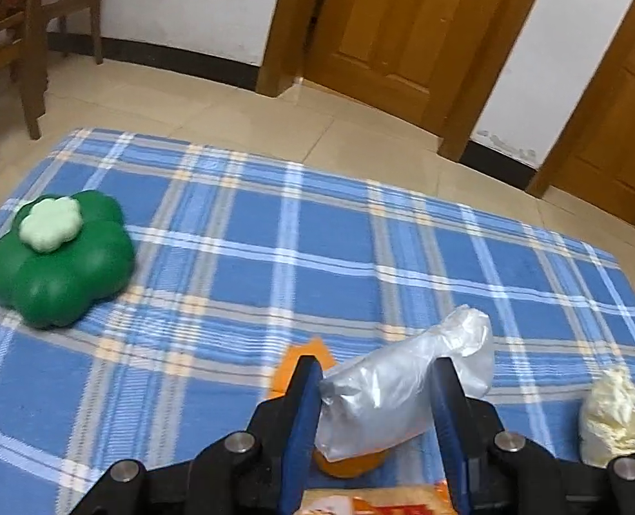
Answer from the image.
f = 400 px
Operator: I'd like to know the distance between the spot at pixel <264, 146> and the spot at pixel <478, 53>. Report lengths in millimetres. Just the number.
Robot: 1015
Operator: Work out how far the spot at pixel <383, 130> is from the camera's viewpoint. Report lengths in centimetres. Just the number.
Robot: 173.6
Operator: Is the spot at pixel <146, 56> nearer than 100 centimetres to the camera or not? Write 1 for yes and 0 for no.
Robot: 0
